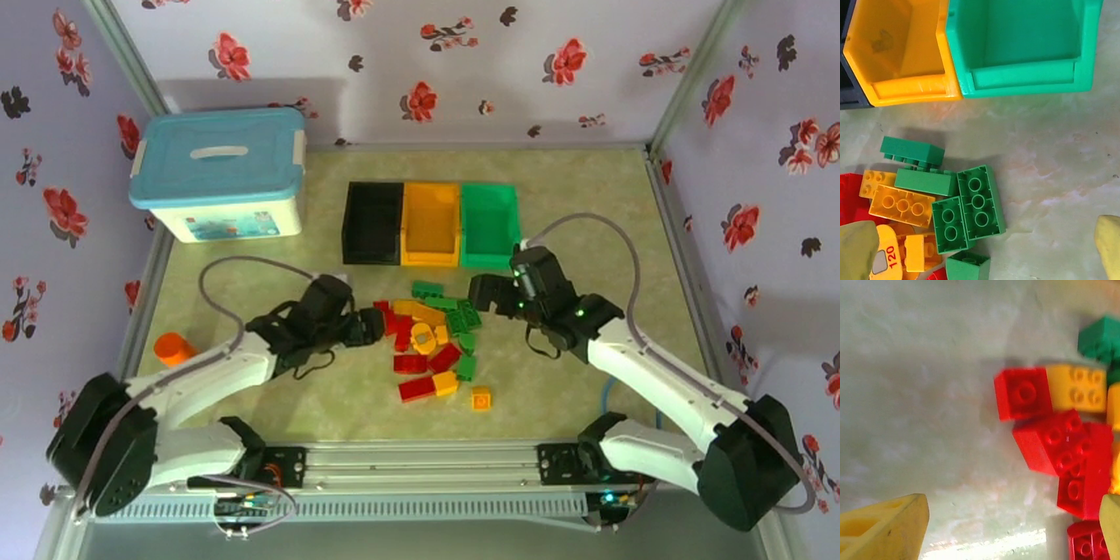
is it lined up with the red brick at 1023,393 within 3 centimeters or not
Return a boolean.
True
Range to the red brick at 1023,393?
14.9 centimeters.
